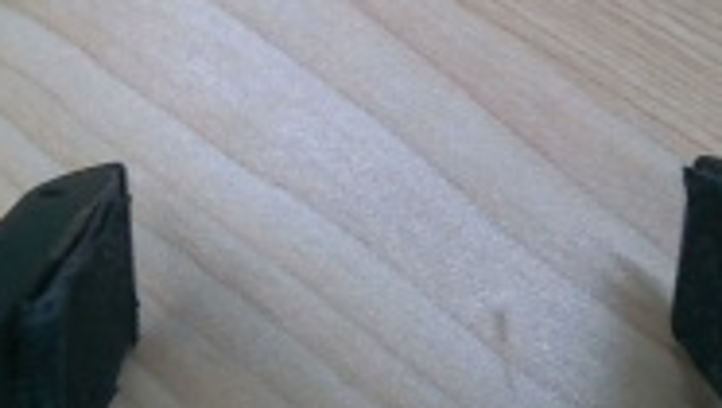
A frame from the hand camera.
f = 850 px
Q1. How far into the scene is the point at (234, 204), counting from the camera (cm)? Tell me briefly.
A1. From where the picture was taken, the point at (234, 204) is about 11.5 centimetres away.

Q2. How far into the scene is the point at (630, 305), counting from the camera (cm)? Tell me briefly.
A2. From where the picture was taken, the point at (630, 305) is about 11.0 centimetres away.

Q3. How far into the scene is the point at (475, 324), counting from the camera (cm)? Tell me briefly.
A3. From where the picture was taken, the point at (475, 324) is about 10.8 centimetres away.

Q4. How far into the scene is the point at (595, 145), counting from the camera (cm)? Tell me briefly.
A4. From where the picture was taken, the point at (595, 145) is about 12.0 centimetres away.

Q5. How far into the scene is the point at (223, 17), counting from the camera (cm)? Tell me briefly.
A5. From where the picture was taken, the point at (223, 17) is about 13.0 centimetres away.

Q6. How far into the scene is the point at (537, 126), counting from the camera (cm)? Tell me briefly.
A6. From where the picture was taken, the point at (537, 126) is about 12.2 centimetres away.

